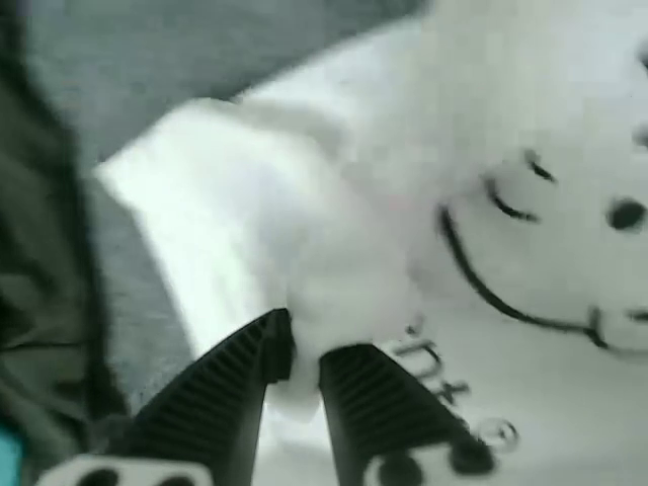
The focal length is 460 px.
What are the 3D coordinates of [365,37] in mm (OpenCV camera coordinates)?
(13, -63, 142)

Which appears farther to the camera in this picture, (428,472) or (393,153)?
(393,153)

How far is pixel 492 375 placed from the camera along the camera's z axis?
0.147 m

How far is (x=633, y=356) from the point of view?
0.453 feet

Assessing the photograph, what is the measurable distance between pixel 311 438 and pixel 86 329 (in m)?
0.088

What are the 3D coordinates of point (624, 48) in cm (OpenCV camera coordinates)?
(8.4, -5.4, 12.7)

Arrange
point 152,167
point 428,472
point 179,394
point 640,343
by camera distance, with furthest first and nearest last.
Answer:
point 152,167, point 640,343, point 179,394, point 428,472

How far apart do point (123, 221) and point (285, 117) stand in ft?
0.232

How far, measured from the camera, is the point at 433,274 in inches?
5.84

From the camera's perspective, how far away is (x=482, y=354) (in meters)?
0.147

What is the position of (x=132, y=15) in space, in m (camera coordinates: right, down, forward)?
(-0.066, -0.079, 0.159)

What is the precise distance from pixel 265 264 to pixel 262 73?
63mm

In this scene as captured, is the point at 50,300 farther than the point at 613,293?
Yes

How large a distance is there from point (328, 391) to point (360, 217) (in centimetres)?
5.6

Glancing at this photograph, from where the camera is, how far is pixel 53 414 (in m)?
0.166

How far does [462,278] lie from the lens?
14.8 centimetres

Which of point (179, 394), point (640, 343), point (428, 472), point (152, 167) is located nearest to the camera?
point (428, 472)

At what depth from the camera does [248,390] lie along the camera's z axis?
10.8cm

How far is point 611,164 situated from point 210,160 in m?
0.124

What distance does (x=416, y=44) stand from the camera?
0.457 ft

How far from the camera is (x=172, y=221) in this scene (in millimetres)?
161

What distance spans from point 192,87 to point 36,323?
99mm
